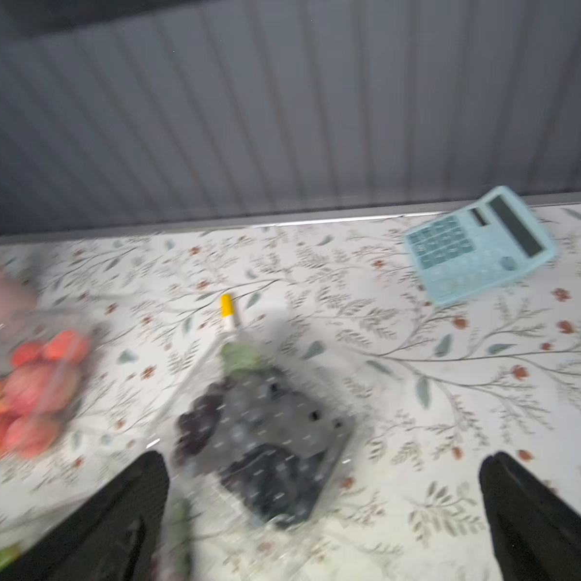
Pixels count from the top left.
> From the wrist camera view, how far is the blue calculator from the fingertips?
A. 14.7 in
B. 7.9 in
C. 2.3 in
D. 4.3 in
A
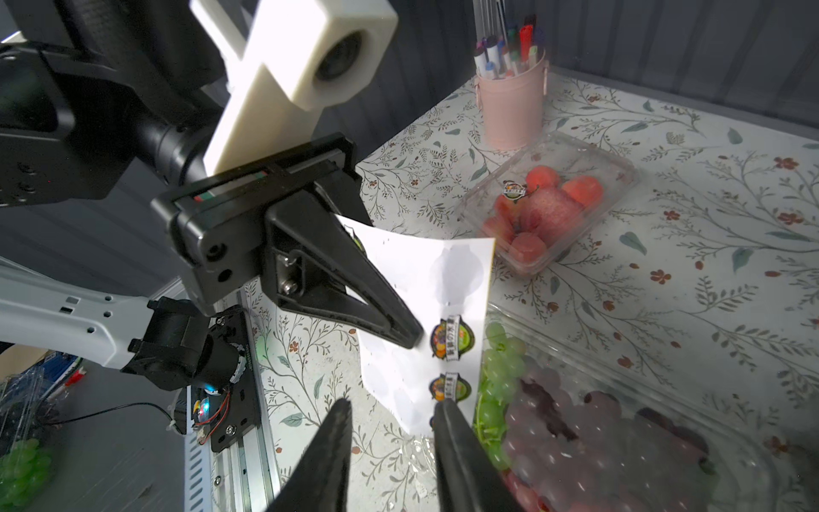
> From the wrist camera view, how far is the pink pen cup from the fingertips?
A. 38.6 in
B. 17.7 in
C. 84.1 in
B
